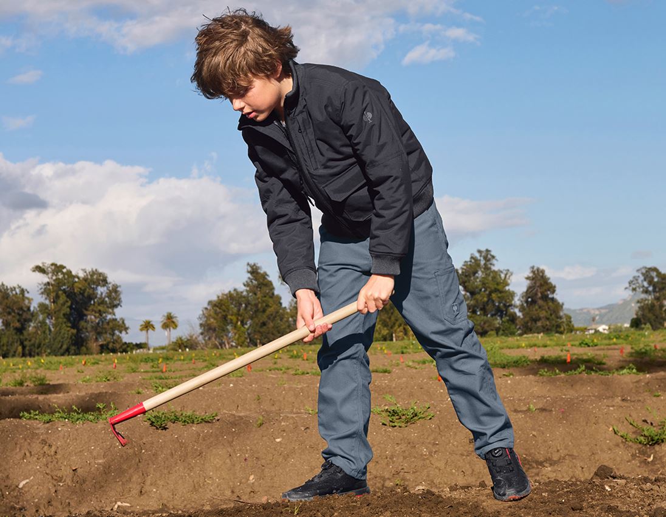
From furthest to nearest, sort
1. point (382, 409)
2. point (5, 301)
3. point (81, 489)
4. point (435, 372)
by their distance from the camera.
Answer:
point (5, 301)
point (435, 372)
point (382, 409)
point (81, 489)

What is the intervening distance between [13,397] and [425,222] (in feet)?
24.0

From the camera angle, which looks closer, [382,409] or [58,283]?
[382,409]

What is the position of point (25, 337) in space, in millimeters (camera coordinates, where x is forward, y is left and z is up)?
(45469, 19387, -4967)

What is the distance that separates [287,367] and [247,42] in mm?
9124

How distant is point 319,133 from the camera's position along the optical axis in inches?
144

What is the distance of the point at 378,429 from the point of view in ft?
20.2

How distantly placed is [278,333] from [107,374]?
31.8 metres

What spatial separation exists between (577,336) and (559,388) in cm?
1050

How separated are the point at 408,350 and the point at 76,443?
10.7 metres

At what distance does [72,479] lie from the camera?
213 inches

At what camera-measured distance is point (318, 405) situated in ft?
13.2

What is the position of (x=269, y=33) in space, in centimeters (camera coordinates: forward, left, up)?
(361, 32, 113)

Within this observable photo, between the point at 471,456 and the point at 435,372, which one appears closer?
the point at 471,456

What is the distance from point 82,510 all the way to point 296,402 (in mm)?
3418

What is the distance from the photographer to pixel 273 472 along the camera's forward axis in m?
5.60

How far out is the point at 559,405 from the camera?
6.61 m

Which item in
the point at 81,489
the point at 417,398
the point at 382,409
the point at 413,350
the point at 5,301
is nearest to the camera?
the point at 81,489

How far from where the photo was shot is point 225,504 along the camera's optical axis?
515cm

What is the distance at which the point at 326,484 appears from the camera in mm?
3834

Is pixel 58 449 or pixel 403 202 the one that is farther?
pixel 58 449

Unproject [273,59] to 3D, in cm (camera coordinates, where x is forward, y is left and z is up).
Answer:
(353, 29, 97)

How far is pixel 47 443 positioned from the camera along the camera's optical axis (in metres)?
5.79
